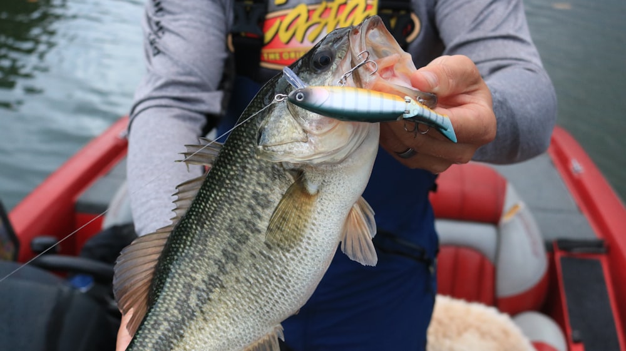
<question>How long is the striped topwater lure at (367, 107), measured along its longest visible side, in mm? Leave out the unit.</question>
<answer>125</answer>
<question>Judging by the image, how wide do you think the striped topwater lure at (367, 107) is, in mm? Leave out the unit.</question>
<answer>23</answer>
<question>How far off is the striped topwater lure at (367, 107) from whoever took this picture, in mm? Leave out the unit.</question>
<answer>485</answer>
